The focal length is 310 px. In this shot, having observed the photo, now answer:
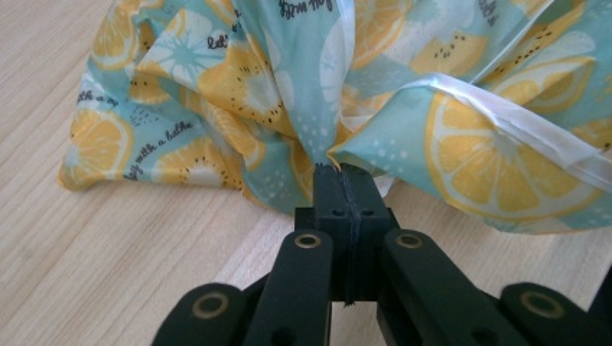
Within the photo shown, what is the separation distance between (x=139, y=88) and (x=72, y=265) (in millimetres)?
87

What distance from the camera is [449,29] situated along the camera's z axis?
12.5 centimetres

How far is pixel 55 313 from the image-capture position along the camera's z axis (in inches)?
5.30

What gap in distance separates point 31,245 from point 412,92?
0.586 feet

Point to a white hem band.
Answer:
(520, 123)

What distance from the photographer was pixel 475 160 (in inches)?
3.60

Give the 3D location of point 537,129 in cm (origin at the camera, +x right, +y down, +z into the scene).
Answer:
(5.7, -1.1, 7.7)

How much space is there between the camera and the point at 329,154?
10.7 centimetres

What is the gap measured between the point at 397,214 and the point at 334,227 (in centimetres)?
5.6

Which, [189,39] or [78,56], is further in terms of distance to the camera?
[78,56]

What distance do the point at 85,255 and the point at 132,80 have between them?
8.4 cm

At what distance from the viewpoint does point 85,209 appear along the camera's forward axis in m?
0.148

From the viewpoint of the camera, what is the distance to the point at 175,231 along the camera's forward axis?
0.455 ft

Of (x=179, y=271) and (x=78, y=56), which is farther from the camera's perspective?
(x=78, y=56)

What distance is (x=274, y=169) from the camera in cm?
11.5

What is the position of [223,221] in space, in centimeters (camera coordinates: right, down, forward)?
(-3.7, 2.1, 13.7)

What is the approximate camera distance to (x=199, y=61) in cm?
12.6

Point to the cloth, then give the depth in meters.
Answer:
(217,87), 0.123 meters

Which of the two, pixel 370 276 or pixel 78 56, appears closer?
pixel 370 276
